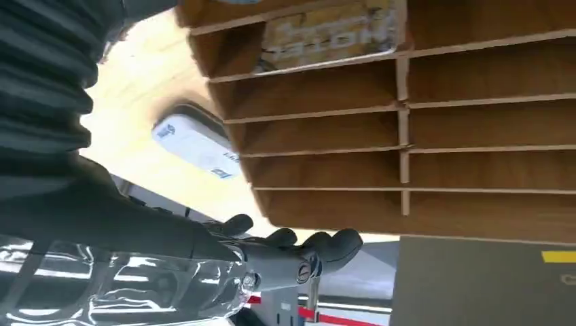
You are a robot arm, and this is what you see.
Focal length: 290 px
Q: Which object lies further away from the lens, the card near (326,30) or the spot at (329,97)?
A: The spot at (329,97) is farther.
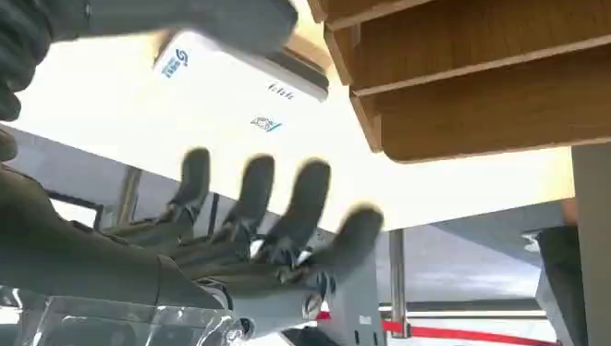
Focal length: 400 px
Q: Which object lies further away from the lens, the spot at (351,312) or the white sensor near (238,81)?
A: The spot at (351,312) is farther.
